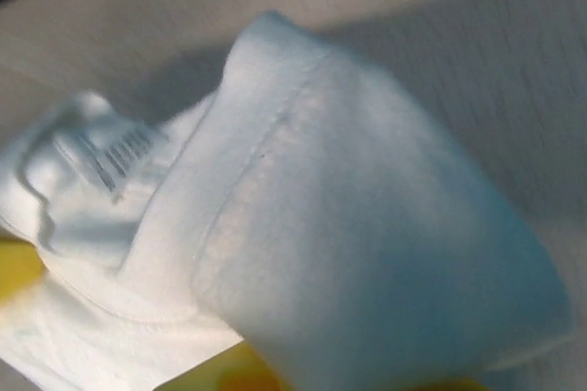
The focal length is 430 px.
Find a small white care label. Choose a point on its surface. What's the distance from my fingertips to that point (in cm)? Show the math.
Where the fingertips would meet: at (319, 348), depth ≈ 9.3 cm
Small white care label: at (109, 154), depth ≈ 17.3 cm
Forward = object depth - fingertip depth = 17.3 - 9.3 = 8.0 cm
Right of the fingertips ≈ -8.4 cm
Down from the fingertips ≈ -4.9 cm
Total distance = √(forward² + right² + down²) = √(8.0² + (-8.4)² + (-4.9)²) = 12.6 cm
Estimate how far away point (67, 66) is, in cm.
43.8
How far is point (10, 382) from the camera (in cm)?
35.8
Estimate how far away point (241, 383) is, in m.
0.072
